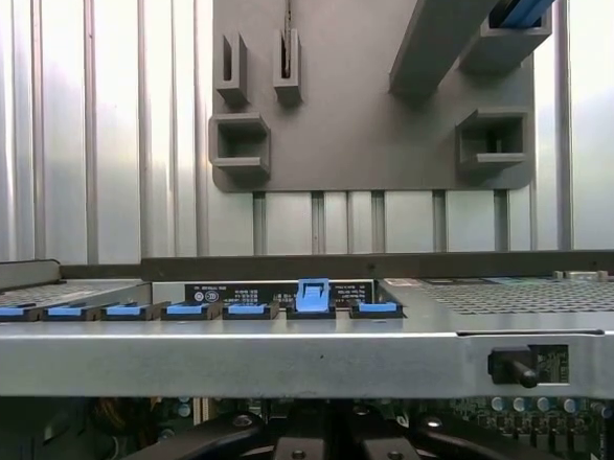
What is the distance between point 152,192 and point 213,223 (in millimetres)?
48

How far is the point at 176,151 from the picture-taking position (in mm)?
279

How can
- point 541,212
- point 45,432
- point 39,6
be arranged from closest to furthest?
point 45,432 < point 541,212 < point 39,6

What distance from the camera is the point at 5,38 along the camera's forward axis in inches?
11.35

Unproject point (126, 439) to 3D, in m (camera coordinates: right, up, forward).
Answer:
(-0.102, -0.118, 0.226)

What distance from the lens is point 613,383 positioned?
3.97 inches

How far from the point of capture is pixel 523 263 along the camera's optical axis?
24.8 centimetres

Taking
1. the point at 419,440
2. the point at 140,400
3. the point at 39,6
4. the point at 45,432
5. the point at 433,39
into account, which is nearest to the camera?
the point at 419,440

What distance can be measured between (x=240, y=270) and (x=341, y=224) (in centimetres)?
7.3

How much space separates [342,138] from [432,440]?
8.11 inches

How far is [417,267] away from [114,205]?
206mm

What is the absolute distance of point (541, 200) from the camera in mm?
266

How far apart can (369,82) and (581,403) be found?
235 millimetres

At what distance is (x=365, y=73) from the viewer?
270 mm

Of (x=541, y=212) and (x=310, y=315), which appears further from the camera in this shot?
(x=541, y=212)

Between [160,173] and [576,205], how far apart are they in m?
0.27

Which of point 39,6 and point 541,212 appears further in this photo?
point 39,6

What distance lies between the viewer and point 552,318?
0.12 metres

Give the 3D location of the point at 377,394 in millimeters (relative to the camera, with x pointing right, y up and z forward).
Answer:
(18, -42, 104)

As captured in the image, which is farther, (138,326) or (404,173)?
(404,173)

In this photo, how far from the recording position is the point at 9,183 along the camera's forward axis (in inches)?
11.16

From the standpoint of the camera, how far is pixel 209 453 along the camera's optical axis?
87 millimetres

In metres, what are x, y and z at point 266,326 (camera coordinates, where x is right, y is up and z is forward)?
(-0.012, -0.028, 0.116)
